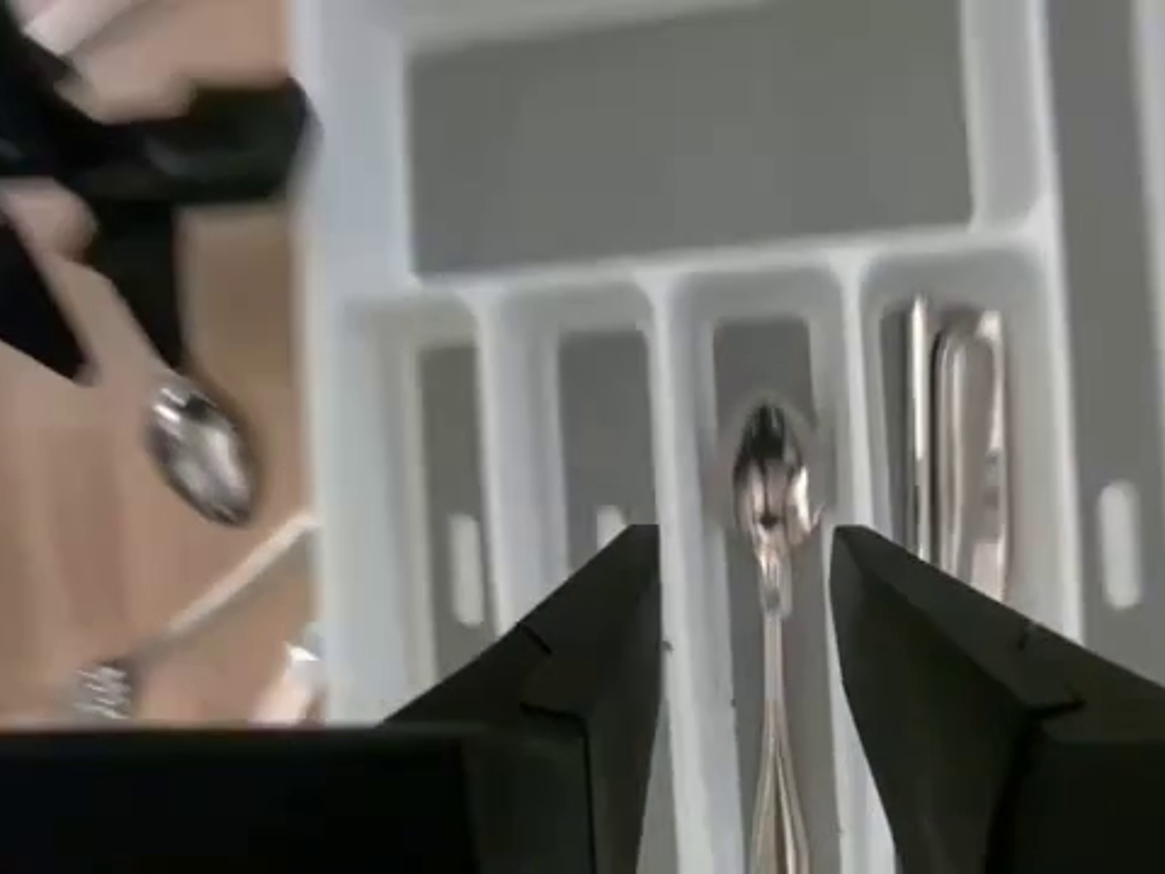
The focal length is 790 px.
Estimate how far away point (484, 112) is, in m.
0.31
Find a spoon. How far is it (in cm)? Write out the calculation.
Pixel: (197, 445)
Endpoints: (171, 487), (235, 423)
Size in pixels = √((235 − 171)² + (487 − 423)²) = 91 px
Actual size ≈ 3.9 cm
Distance = focal length × actual size ÷ size in pixels = 790 × 3.9 ÷ 91 = 33.9 cm
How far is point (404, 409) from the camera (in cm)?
30.6
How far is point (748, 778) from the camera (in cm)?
28.9
